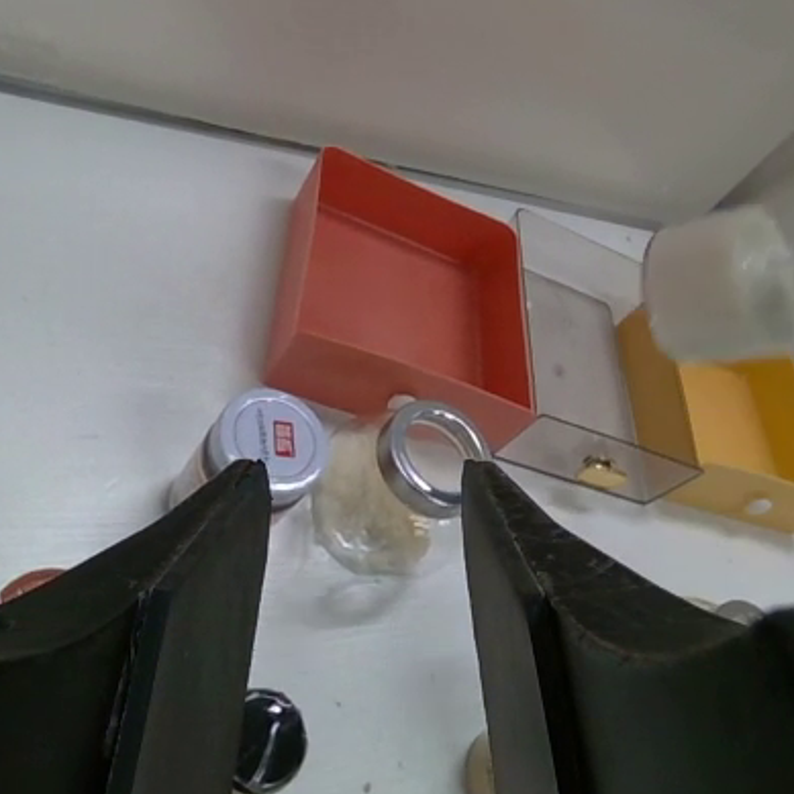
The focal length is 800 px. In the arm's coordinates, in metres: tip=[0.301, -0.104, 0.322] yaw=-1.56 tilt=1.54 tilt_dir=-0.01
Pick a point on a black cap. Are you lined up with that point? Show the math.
Black cap: at (274, 737)
Going straight down, the gripper lands at: (70, 779)
Offset right in the picture ~ 0.061 m
Offset up in the picture ~ 0.004 m
Picture right, in the arm's axes = (cos(yaw), sin(yaw)) = (cos(-1.56), sin(-1.56)) = (0.011, -1.000)
Picture up, in the arm's axes = (-sin(yaw), cos(yaw)) = (1.000, 0.011)
Move = offset right * picture right + offset up * picture up = 0.061 * (0.011, -1.000) + 0.004 * (1.000, 0.011) = (0.005, -0.061) m
New position = tip + move = (0.301, -0.104) + (0.005, -0.061) = (0.306, -0.165) m
Length of the move = sqrt(0.005**2 + (-0.061)**2) = 0.061 m
Lined up (within 0.02 m)? 0.061 >= 0.02, so no
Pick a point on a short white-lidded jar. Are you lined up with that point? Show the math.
Short white-lidded jar: at (264, 425)
Going straight down, the gripper lands at: (70, 779)
Offset right in the picture ~ 0.044 m
Offset up in the picture ~ 0.155 m
Picture right, in the arm's axes = (cos(yaw), sin(yaw)) = (cos(-1.56), sin(-1.56)) = (0.011, -1.000)
Picture up, in the arm's axes = (-sin(yaw), cos(yaw)) = (1.000, 0.011)
Move = offset right * picture right + offset up * picture up = 0.044 * (0.011, -1.000) + 0.155 * (1.000, 0.011) = (0.155, -0.042) m
New position = tip + move = (0.301, -0.104) + (0.155, -0.042) = (0.456, -0.146) m
Length of the move = sqrt(0.155**2 + (-0.042)**2) = 0.161 m
Lined up (within 0.02 m)? 0.161 >= 0.02, so no
